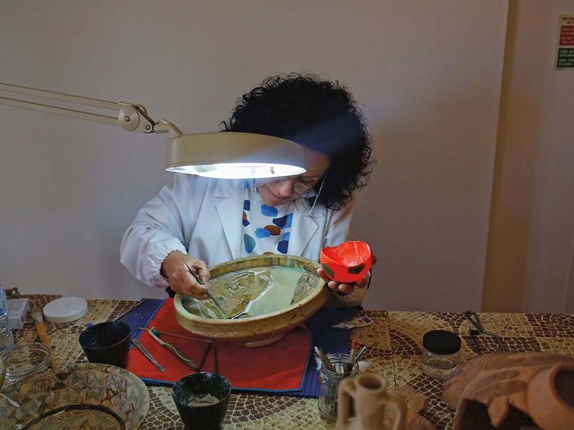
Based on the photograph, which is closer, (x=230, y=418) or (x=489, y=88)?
(x=230, y=418)

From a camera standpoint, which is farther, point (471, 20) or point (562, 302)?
point (562, 302)

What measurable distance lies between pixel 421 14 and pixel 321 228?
123 cm

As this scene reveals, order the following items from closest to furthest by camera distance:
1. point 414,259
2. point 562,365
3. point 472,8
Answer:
point 562,365 → point 472,8 → point 414,259

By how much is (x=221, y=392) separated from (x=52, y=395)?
46cm

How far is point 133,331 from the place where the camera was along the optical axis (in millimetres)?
1553

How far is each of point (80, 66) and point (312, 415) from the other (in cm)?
227

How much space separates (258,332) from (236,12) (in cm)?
178

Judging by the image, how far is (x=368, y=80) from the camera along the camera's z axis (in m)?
2.37

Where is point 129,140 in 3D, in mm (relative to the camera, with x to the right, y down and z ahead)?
(-924, -437, 2589)

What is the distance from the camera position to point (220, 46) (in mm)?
2399

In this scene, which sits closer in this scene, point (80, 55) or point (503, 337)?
point (503, 337)

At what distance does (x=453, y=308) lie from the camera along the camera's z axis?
271 cm

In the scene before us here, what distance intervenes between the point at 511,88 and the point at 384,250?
3.67 feet

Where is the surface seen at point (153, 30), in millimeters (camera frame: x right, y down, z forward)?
(-726, -1006, 2412)

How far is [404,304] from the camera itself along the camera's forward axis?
2.74 meters

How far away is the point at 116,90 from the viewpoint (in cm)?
251

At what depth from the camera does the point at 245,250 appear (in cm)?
205

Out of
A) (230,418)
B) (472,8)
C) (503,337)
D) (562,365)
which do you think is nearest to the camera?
(562,365)

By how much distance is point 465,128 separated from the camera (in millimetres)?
2400

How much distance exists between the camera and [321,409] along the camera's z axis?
116 centimetres

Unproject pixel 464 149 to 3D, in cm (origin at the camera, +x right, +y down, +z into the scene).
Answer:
(97, -36, 243)

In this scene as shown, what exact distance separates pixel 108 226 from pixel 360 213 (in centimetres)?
155
